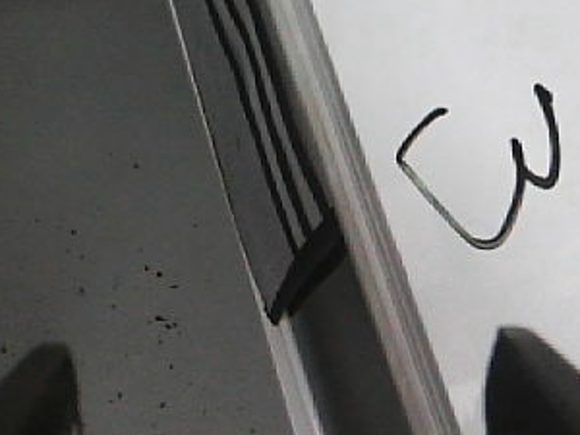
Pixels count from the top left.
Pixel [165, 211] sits 121.4 centimeters from the camera.
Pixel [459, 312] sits 33.3 centimeters from the camera.
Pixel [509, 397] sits 10.7 centimeters from the camera.
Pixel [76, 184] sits 121.2 centimeters from the camera.
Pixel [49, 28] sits 128.1 centimeters from the camera.
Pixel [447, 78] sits 33.2 centimeters from the camera.
